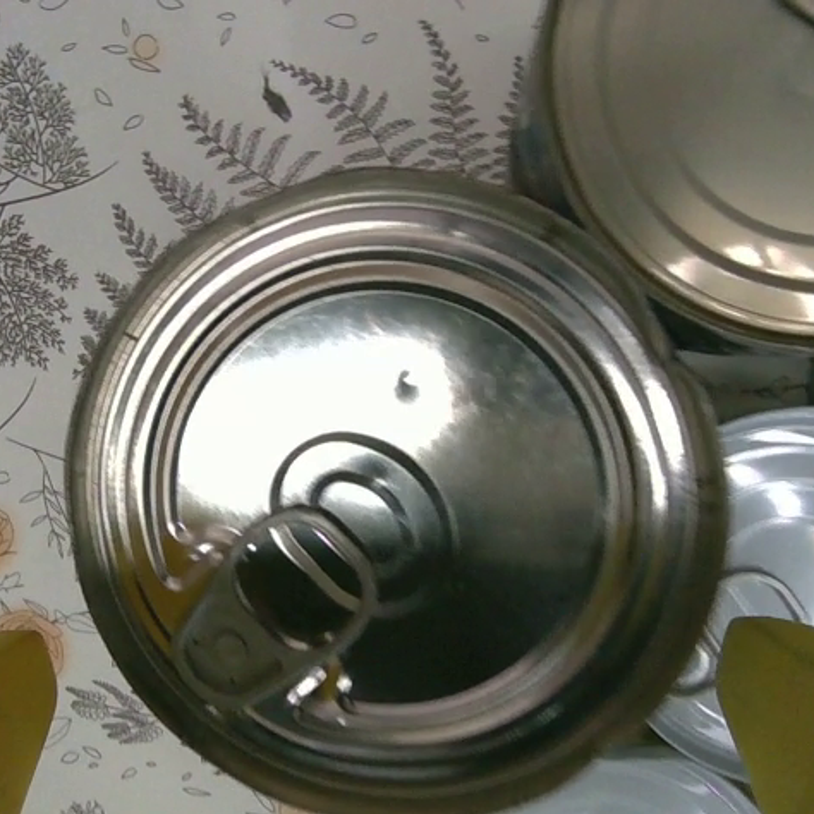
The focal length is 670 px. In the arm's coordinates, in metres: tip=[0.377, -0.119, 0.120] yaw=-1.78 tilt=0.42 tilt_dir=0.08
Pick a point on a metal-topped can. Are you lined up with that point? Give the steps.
Metal-topped can: pixel (397, 476)
Where the gripper would land: (384, 657)
Offset right in the image ≈ 0.003 m
Offset up in the image ≈ 0.026 m
Image right, in the arm's axes = (cos(yaw), sin(yaw)) = (cos(-1.78), sin(-1.78)) = (-0.208, -0.978)
Image up, in the arm's axes = (-sin(yaw), cos(yaw)) = (0.978, -0.208)
Move = offset right × image right + offset up × image up = 0.003 × (-0.208, -0.978) + 0.026 × (0.978, -0.208) = (0.025, -0.008) m
Target = tip + move = (0.377, -0.119) + (0.025, -0.008) = (0.402, -0.127) m
Distance to move = √(0.025² + (-0.008)²) = 0.026 m
Lined up (within 0.02 m)? 0.026 ≥ 0.02, so no
